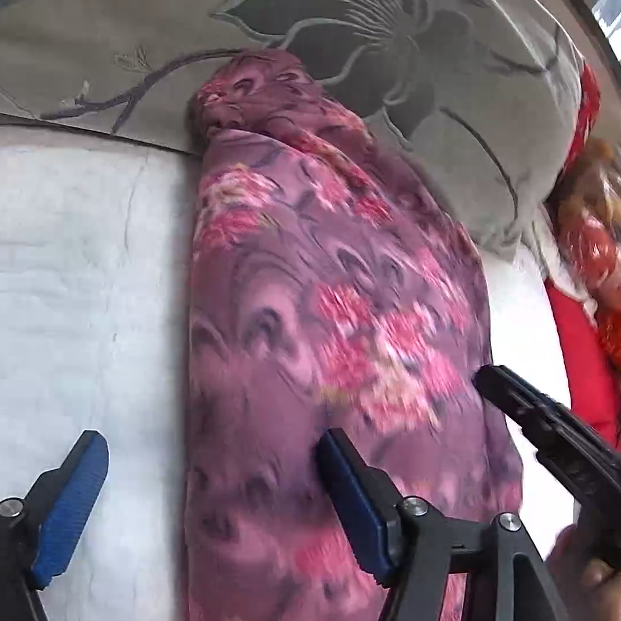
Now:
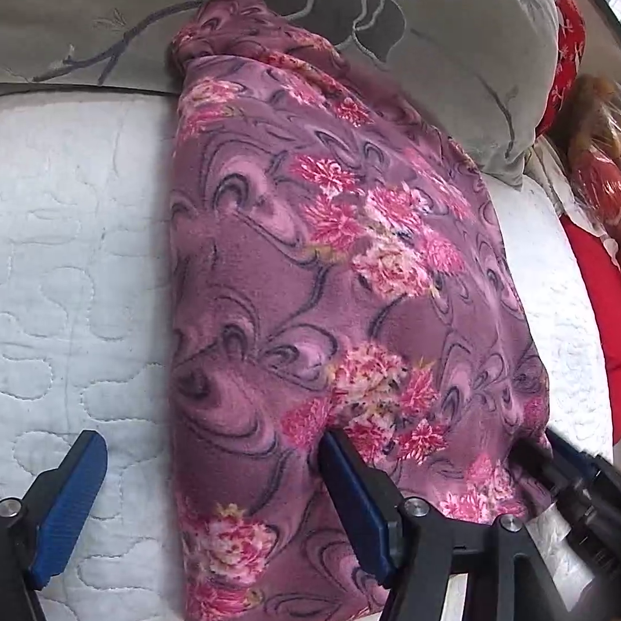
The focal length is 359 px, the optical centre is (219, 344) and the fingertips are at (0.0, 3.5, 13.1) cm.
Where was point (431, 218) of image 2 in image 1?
[436, 340]
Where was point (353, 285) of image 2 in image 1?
[358, 424]
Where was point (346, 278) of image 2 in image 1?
[352, 419]
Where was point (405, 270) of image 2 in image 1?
[407, 403]
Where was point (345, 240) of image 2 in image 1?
[354, 381]
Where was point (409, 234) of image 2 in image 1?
[415, 363]
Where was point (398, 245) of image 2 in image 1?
[403, 377]
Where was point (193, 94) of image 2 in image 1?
[224, 186]
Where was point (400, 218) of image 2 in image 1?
[409, 346]
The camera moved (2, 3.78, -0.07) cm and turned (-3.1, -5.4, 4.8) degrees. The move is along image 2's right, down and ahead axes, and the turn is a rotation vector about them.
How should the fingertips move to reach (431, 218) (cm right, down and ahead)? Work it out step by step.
In image 1: (436, 340)
Lens distortion: too large to triangulate
Depth by eye ≈ 14.4 cm
Right of the camera ≈ 10.2 cm
Down from the camera ≈ -6.1 cm
Offset = (right, down, depth) - fingertips = (10.2, -6.1, 14.4) - (0.0, 3.5, 13.1) = (10.2, -9.6, 1.3) cm
Would the fingertips close on that exact spot? no
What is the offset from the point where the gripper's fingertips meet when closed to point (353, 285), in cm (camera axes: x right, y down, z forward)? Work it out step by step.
In image 1: (358, 424)
Lens distortion: too large to triangulate
Depth by eye ≈ 11.2 cm
Right of the camera ≈ 4.4 cm
Down from the camera ≈ -2.0 cm
Offset = (right, down, depth) - fingertips = (4.4, -2.0, 11.2) - (0.0, 3.5, 13.1) = (4.4, -5.5, -1.9) cm
Would the fingertips close on that exact spot? no
